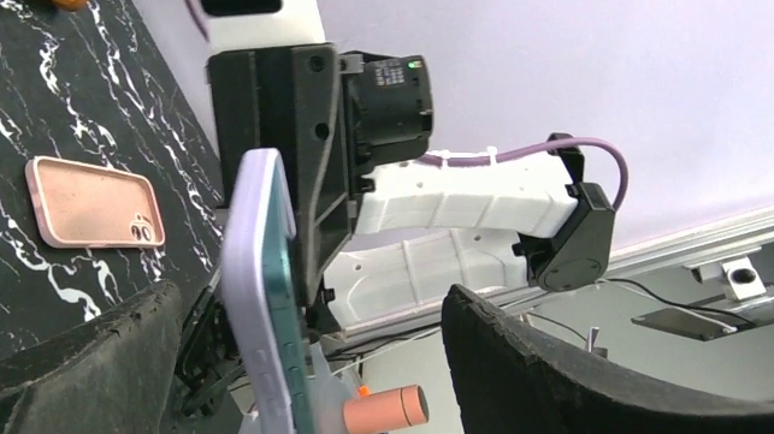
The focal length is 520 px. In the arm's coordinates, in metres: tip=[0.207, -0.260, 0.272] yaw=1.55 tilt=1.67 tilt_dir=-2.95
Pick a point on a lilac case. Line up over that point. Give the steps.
Lilac case: at (243, 287)
Where the gripper would land: (282, 298)
Gap right in the picture ≈ -0.012 m
Gap up in the picture ≈ -0.004 m
Picture right, in the arm's axes = (cos(yaw), sin(yaw)) = (cos(1.55), sin(1.55)) = (0.021, 1.000)
Picture up, in the arm's axes = (-sin(yaw), cos(yaw)) = (-1.000, 0.021)
Move = gap right × picture right + gap up × picture up = -0.012 × (0.021, 1.000) + (-0.004) × (-1.000, 0.021) = (0.004, -0.012) m
Goal = tip + move = (0.207, -0.260) + (0.004, -0.012) = (0.211, -0.272) m
Length of the move = √(0.004² + (-0.012)²) = 0.013 m
Lined up before moving (within 0.02 m)? 0.013 < 0.02, so yes
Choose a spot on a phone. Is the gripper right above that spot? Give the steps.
Phone: at (95, 201)
Where the gripper would land: (282, 298)
Gap right in the picture ≈ 0.057 m (as if seen from straight overhead; perspective puts the point's pixel left of the landing spot)
Gap up in the picture ≈ 0.279 m
Picture right, in the arm's axes = (cos(yaw), sin(yaw)) = (cos(1.55), sin(1.55)) = (0.021, 1.000)
Picture up, in the arm's axes = (-sin(yaw), cos(yaw)) = (-1.000, 0.021)
Move = gap right × picture right + gap up × picture up = 0.057 × (0.021, 1.000) + 0.279 × (-1.000, 0.021) = (-0.278, 0.063) m
Goal = tip + move = (0.207, -0.260) + (-0.278, 0.063) = (-0.071, -0.197) m
Length of the move = √((-0.278)² + 0.063²) = 0.285 m
Lined up (within 0.02 m)? 0.285 ≥ 0.02, so no
